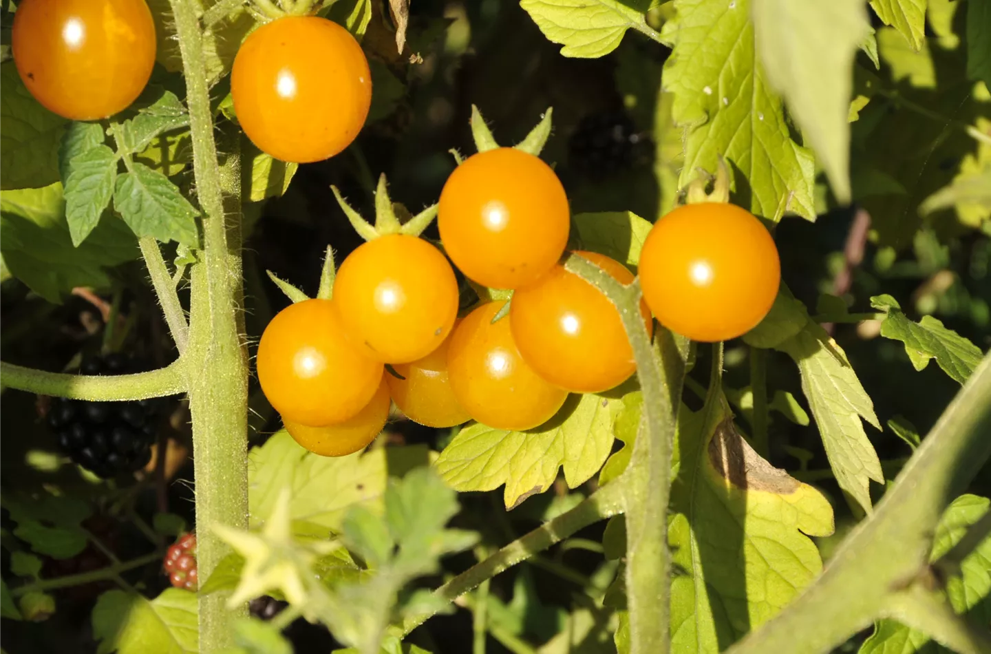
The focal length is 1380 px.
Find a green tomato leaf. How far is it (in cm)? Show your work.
Location: (837, 409)
Edges: (806, 324), (870, 511)
Size in the image = √((870 − 806)² + (511 − 324)²) = 198 px
True size ≈ 3.6 cm
Depth = focal length × true size / size in the image = 1380 × 3.6 / 198 = 25.1 cm
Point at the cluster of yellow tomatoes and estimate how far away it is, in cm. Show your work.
Location: (488, 342)
Edges: (258, 374), (773, 243)
Size in the image = √((773 − 258)² + (374 − 243)²) = 531 px
True size ≈ 8.2 cm
Depth = focal length × true size / size in the image = 1380 × 8.2 / 531 = 21.3 cm
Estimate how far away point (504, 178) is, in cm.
20.3
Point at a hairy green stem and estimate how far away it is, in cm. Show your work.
Location: (531, 545)
Edges: (402, 624), (626, 480)
Size in the image = √((626 − 402)² + (624 − 480)²) = 266 px
True size ≈ 4.3 cm
Depth = focal length × true size / size in the image = 1380 × 4.3 / 266 = 22.3 cm
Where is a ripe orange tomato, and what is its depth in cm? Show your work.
Location: (301, 88)
Edges: (290, 16), (312, 160)
Size in the image = √((312 − 290)² + (160 − 16)²) = 146 px
True size ≈ 2.3 cm
Depth = focal length × true size / size in the image = 1380 × 2.3 / 146 = 21.7 cm
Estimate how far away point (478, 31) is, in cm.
37.3
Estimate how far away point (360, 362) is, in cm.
22.4
